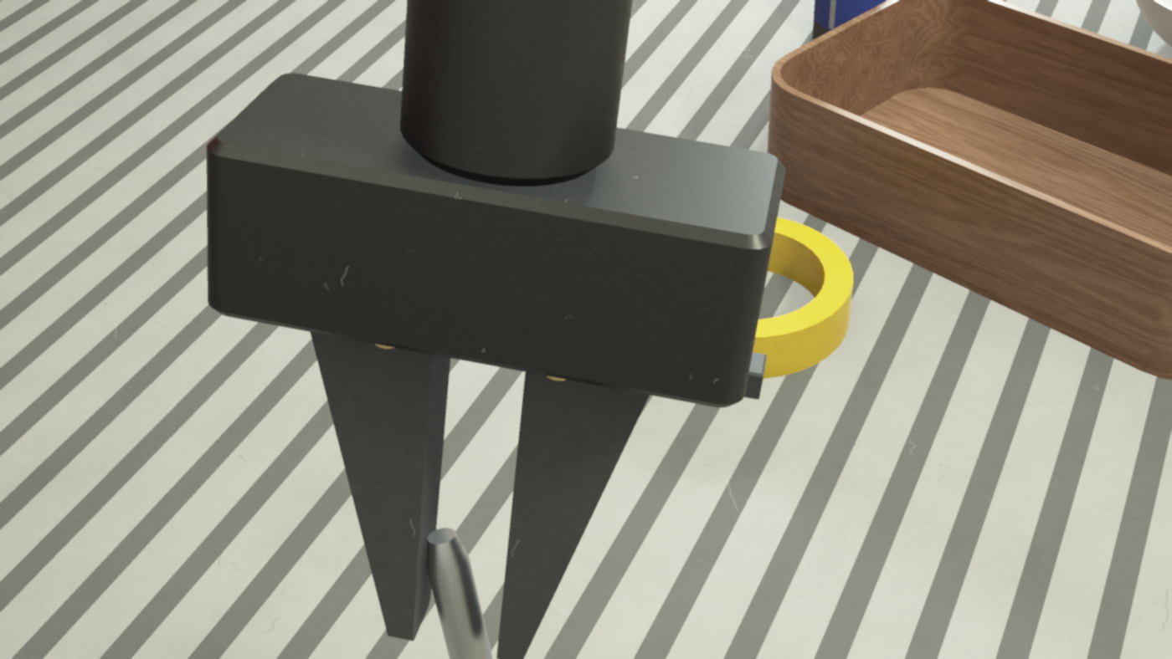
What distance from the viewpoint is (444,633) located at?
0.360 m

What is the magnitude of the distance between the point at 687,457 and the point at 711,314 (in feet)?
1.313

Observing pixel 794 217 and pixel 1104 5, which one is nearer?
pixel 794 217

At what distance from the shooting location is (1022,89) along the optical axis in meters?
0.897

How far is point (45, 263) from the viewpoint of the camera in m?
0.815

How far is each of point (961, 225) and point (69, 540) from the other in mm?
427

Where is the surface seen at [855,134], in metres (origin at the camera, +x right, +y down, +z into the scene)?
(0.132, -0.096, 0.788)

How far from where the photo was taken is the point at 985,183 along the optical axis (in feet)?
2.435

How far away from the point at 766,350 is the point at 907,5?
281mm

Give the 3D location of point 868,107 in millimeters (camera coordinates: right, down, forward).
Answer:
(161, -127, 914)

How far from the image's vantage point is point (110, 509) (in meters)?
0.668

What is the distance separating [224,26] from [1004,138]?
49.3cm

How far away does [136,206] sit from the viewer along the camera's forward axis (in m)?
0.858

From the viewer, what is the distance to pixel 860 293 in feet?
2.555

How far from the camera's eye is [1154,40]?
3.227 ft

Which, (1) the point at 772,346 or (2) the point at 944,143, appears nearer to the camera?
(1) the point at 772,346

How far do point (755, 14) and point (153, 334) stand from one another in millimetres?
456

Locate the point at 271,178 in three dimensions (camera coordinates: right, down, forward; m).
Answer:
(-0.057, -0.028, 0.293)

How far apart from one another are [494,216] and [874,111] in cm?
66.0

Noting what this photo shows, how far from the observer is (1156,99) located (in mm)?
838

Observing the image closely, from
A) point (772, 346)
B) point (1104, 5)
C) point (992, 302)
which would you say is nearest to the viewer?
point (772, 346)

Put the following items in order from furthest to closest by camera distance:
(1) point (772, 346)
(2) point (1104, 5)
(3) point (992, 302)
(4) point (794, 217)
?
1. (2) point (1104, 5)
2. (4) point (794, 217)
3. (3) point (992, 302)
4. (1) point (772, 346)

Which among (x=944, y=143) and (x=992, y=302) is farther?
(x=944, y=143)
